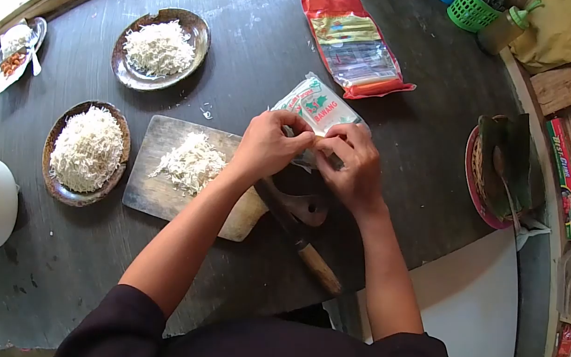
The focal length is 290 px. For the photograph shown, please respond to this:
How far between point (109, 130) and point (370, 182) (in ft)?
1.345

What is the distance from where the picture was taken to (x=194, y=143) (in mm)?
428

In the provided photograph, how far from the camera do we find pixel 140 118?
1.443 ft

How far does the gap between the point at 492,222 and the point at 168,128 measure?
0.656 m

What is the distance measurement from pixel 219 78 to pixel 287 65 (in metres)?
0.124

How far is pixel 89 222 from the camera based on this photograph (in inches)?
15.75

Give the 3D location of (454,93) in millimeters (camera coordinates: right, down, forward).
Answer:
(382, -198, 539)

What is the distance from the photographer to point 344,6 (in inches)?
19.93

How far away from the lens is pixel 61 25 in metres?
0.451

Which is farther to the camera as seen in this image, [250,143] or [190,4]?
[190,4]

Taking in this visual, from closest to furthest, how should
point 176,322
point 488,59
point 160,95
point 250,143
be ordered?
point 250,143 < point 176,322 < point 160,95 < point 488,59

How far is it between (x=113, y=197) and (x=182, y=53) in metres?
0.276

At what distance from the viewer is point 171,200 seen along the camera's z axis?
0.415m

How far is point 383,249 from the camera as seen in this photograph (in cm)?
37.9

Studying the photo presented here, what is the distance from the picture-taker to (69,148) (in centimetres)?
36.4

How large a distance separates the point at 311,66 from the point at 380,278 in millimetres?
378

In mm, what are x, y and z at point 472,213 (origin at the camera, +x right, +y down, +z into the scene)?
(395, 61, 504)

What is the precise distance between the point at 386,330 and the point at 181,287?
293mm

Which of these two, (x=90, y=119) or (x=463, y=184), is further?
(x=463, y=184)

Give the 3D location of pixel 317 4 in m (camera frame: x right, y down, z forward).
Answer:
(0.073, -0.350, 0.495)

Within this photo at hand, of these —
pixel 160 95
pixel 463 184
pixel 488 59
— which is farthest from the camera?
pixel 488 59

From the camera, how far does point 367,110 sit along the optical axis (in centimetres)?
50.6
